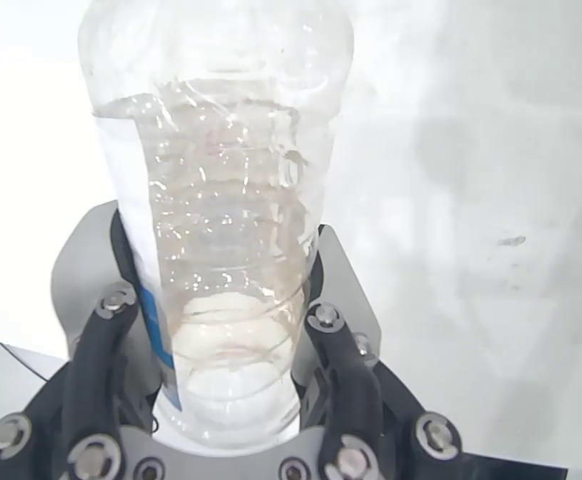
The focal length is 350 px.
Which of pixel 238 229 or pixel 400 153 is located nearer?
pixel 238 229

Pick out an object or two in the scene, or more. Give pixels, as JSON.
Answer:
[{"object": "clear bottle", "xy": [212, 100]}]

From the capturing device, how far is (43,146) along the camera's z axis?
0.682 ft

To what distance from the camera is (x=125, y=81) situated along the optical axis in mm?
63

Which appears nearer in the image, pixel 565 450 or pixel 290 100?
pixel 290 100

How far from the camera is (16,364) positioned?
110.4 centimetres

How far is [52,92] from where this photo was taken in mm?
196

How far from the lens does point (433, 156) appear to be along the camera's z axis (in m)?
0.191

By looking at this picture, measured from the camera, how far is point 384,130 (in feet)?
0.619

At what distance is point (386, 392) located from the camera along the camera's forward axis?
8.5cm

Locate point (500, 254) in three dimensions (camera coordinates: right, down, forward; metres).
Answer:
(0.112, 0.008, 0.204)

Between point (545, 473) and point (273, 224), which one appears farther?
point (545, 473)

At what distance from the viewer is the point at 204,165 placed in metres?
0.072

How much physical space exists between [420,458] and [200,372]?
56 mm

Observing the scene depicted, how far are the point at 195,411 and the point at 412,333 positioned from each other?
16.0cm

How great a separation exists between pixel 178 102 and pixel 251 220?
0.101 ft

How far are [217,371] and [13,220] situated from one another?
242mm

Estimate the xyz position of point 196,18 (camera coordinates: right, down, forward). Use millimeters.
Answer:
(-18, -43, 62)
